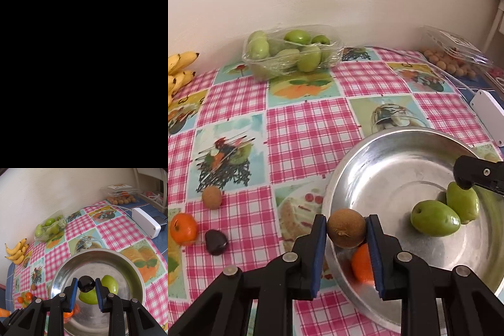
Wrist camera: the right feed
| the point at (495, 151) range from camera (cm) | 26.6 |
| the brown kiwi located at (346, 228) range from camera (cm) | 11.2 |
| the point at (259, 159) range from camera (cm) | 23.2 |
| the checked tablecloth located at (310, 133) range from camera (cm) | 25.6 |
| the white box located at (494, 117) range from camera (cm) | 27.3 |
